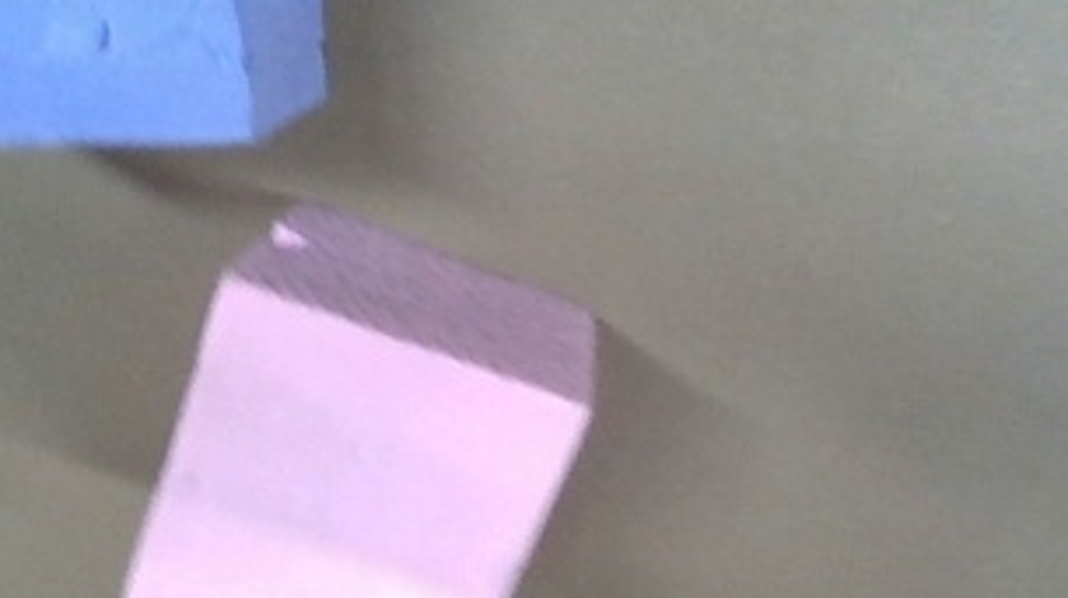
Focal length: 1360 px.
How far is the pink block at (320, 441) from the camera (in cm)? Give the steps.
True size ≈ 6.1 cm
Endpoints: (183, 397), (553, 517)
Apparent size = sqrt((553 - 183)^2 + (517 - 397)^2) = 389 px
Distance = focal length * true size / apparent size = 1360 * 6.1 / 389 = 21.3 cm
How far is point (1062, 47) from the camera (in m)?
0.253
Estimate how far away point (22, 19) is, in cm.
18.8
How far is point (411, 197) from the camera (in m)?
0.259
